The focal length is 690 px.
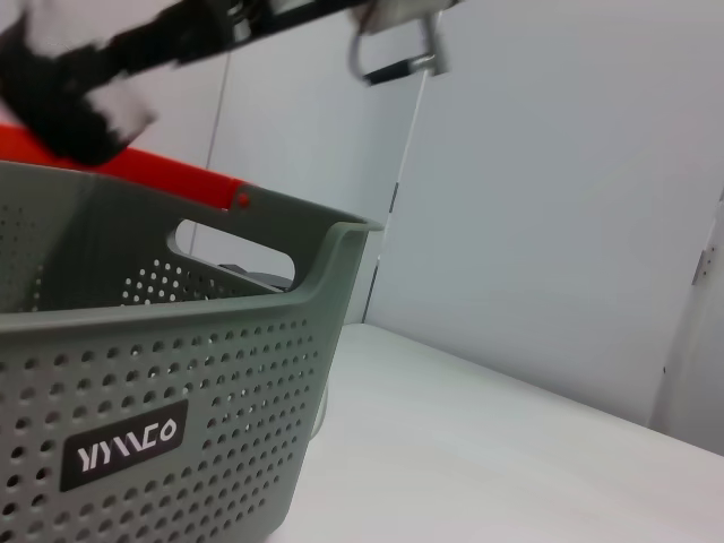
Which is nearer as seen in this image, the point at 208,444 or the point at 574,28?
the point at 208,444

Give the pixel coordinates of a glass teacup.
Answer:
[396, 51]

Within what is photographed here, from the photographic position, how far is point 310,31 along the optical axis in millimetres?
692

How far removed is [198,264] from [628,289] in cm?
57.0

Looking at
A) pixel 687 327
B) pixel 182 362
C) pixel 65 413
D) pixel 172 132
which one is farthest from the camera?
pixel 687 327

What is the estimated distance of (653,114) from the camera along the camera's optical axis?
0.819 meters

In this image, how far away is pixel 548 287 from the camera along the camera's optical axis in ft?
2.893

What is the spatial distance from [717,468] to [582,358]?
0.640ft

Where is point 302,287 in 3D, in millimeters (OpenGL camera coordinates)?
(-25, -6, -335)

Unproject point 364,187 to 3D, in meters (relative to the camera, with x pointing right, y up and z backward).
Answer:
(0.013, 0.114, -0.883)

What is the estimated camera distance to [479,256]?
91.7cm

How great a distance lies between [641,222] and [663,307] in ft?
0.343

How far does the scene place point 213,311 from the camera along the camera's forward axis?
10.66 inches

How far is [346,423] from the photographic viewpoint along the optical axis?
2.004ft

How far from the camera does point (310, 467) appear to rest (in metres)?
0.514

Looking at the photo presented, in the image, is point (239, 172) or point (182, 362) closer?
point (182, 362)

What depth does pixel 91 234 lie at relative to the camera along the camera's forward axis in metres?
0.505

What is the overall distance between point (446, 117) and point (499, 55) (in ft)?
0.328
